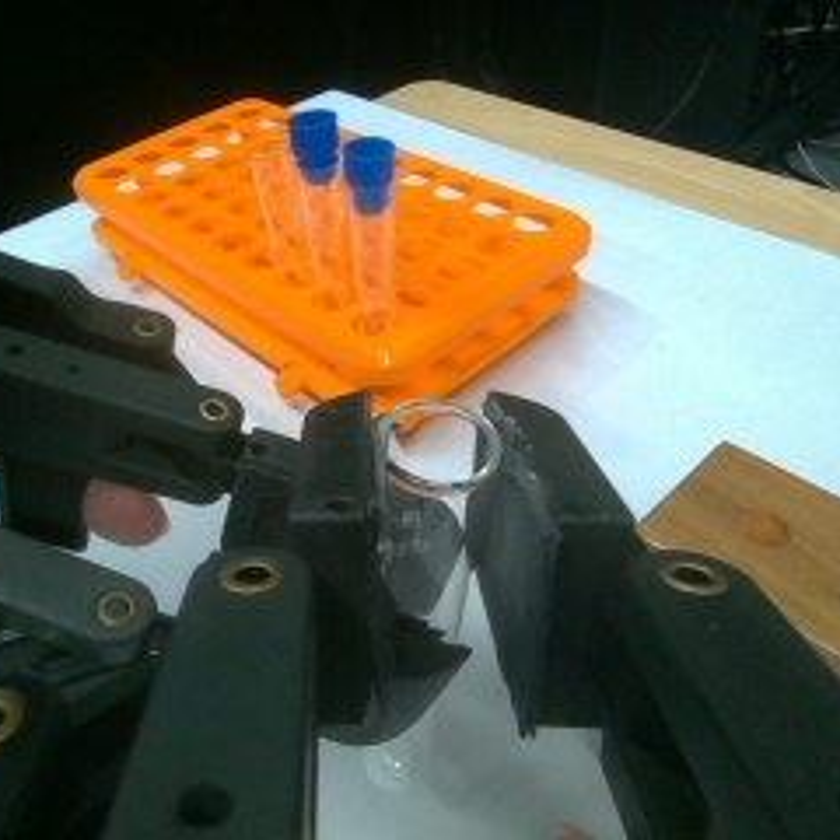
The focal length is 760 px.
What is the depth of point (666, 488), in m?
0.265
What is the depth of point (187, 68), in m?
1.225
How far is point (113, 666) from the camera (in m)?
0.096
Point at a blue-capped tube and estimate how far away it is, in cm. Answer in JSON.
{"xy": [372, 148], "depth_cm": 23.1}
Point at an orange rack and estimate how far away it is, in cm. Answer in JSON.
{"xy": [491, 253], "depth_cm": 31.1}
